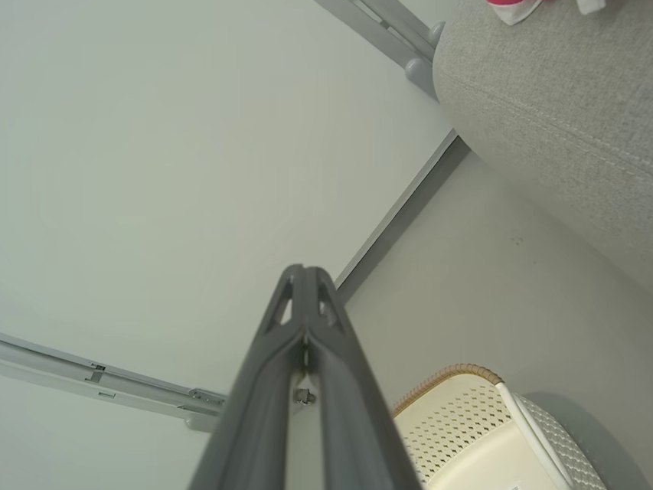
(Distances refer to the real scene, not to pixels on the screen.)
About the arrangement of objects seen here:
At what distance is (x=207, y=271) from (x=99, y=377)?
1.241ft

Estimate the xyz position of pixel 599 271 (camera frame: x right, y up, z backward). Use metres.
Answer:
(0.353, -0.035, -0.510)

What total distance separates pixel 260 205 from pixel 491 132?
520mm

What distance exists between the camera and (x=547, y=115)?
260 millimetres

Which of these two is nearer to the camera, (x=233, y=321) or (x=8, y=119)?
(x=8, y=119)

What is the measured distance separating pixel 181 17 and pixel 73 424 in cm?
81.7

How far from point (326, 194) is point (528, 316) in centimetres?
42.4

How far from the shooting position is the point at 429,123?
0.755 m

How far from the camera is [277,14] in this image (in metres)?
0.611

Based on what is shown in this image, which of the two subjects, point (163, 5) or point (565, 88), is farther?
point (163, 5)

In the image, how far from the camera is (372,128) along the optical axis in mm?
739

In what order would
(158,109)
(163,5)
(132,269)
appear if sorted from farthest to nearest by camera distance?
(132,269), (158,109), (163,5)

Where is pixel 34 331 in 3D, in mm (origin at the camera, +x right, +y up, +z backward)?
(-703, -209, -836)

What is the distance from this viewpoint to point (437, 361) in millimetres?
669

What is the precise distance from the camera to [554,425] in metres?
0.423

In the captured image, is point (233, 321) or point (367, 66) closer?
point (367, 66)

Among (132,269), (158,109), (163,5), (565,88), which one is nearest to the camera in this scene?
(565,88)

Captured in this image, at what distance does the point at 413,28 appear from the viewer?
0.661 meters

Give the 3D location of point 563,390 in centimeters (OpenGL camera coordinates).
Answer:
(29.6, -18.3, -48.8)

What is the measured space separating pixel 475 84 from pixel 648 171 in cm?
18.2

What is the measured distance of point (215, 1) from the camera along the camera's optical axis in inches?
23.02

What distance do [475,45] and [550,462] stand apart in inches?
14.33

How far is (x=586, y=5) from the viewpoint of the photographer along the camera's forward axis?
0.698ft
